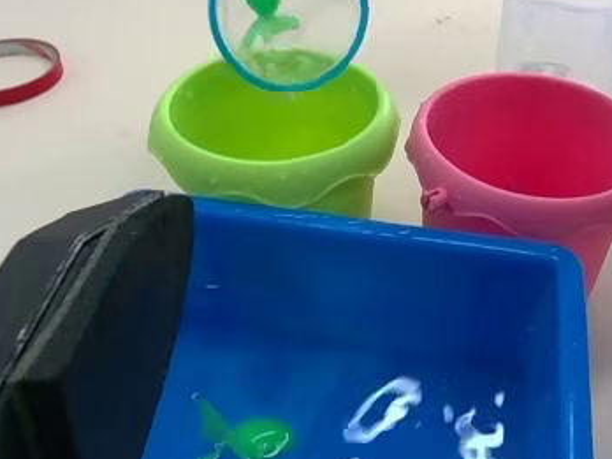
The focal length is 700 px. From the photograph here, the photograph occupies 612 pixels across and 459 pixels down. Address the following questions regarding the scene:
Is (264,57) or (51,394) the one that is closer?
(51,394)

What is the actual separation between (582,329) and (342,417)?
10.7 centimetres

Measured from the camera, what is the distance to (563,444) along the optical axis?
20.3 centimetres

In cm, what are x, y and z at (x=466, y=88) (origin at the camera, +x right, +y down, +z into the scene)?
(8.1, -7.1, 33.8)

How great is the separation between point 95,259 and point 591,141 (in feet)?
1.013

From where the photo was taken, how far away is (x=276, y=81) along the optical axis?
29.8 cm

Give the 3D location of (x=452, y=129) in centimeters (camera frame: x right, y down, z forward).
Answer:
(7.4, -5.0, 34.0)

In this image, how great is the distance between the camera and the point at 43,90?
0.548 meters

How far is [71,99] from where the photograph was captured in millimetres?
543

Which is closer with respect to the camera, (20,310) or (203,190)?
(20,310)

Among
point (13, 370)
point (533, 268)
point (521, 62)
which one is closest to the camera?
point (13, 370)

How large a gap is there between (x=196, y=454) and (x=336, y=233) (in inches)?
3.96

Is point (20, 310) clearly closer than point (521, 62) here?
Yes

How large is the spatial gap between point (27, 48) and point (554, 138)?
45.3 cm

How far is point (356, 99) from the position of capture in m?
0.342

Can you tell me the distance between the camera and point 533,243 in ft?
0.848

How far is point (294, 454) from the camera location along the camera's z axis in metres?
0.277

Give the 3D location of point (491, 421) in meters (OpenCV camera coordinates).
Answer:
(0.075, 0.078, 0.277)

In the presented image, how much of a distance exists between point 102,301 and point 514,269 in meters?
0.216

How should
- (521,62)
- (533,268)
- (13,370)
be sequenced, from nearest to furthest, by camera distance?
(13,370) < (533,268) < (521,62)

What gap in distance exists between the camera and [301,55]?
30.5 centimetres

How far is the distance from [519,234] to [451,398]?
0.074m

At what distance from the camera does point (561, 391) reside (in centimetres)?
21.5
